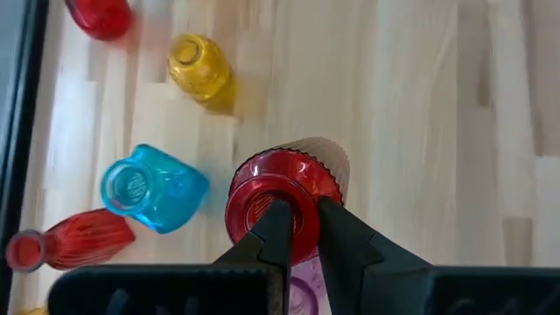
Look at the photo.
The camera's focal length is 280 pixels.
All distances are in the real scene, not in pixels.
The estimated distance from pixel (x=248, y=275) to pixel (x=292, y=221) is 5 centimetres.
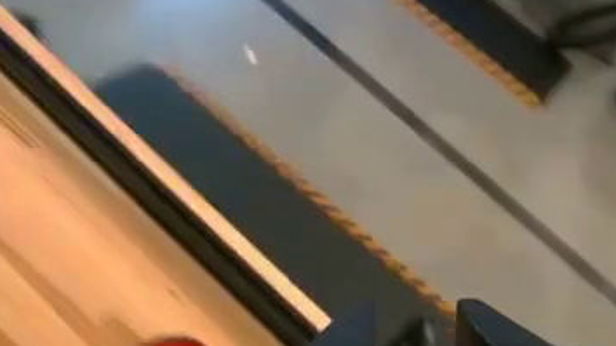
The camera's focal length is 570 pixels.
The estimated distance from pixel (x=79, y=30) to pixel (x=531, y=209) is 153 centimetres.
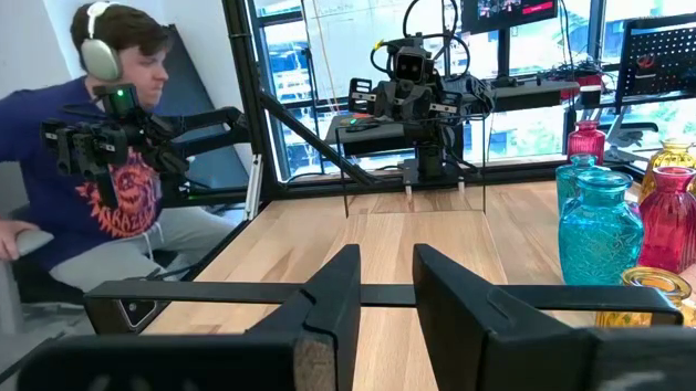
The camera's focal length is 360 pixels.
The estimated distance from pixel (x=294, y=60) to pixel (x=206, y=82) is 70 centimetres.
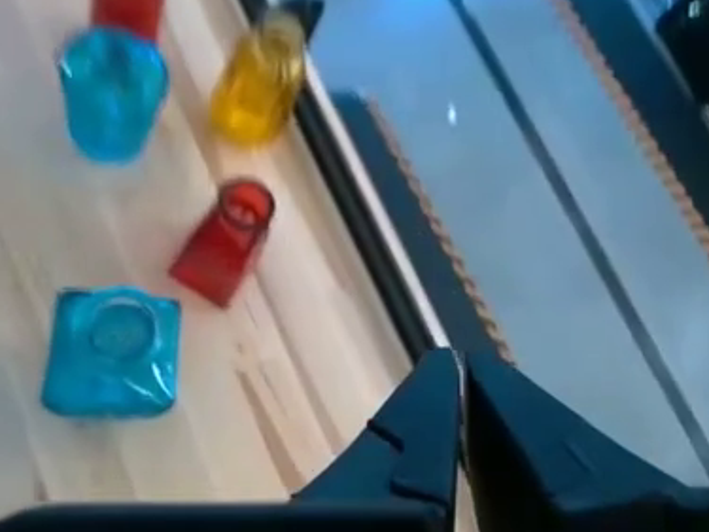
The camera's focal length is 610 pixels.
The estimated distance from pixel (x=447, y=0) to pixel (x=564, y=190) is 77 centimetres.
